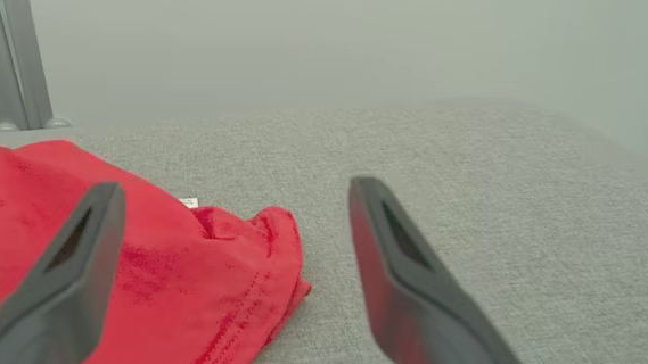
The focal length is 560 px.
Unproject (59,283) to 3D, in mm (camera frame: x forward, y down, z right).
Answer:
(78, 15, -38)

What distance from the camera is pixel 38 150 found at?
0.985ft

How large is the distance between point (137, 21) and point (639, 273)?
22.07 inches

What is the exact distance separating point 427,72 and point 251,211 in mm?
526

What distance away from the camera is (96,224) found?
0.090 metres

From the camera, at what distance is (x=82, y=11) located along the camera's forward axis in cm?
62.6

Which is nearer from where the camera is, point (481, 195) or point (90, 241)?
point (90, 241)

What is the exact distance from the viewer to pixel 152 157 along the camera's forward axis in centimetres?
37.0

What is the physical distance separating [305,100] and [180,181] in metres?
0.439

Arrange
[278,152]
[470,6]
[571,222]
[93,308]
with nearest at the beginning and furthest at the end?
[93,308]
[571,222]
[278,152]
[470,6]

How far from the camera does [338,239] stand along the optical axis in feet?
1.016

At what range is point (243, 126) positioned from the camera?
423 millimetres

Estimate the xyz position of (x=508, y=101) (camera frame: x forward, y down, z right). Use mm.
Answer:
(505, -68, 152)

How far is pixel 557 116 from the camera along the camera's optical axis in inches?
19.22

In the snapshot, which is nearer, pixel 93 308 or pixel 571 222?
pixel 93 308

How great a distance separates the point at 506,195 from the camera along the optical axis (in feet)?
1.201

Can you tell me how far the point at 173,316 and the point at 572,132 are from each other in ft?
1.151

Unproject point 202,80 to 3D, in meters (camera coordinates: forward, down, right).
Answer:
(0.712, -0.132, -0.157)

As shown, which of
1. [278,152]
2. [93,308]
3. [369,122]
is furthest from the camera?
[369,122]

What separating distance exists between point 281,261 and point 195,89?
507 millimetres

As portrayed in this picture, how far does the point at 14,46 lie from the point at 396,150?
1.641 ft

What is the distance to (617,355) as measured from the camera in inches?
10.46

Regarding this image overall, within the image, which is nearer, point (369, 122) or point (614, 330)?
point (614, 330)
